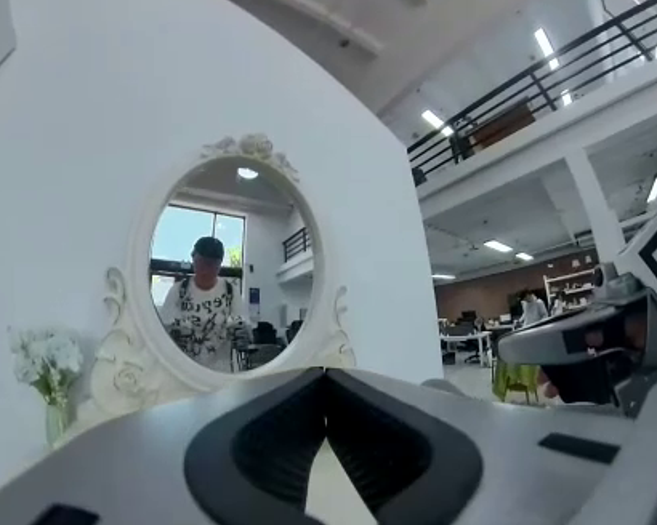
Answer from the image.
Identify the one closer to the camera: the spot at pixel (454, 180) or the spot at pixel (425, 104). The spot at pixel (454, 180) is in front.
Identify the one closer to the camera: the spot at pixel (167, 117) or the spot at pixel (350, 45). The spot at pixel (167, 117) is in front.
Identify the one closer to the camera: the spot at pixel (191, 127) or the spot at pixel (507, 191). The spot at pixel (191, 127) is in front.
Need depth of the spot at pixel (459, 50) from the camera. 2.73 m.
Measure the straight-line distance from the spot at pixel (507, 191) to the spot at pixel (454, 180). That's roughly 0.72 m.
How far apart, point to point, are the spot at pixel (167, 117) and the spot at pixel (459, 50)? Roughly 4.38 m in a straight line.
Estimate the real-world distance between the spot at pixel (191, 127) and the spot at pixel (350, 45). ~4.61 m
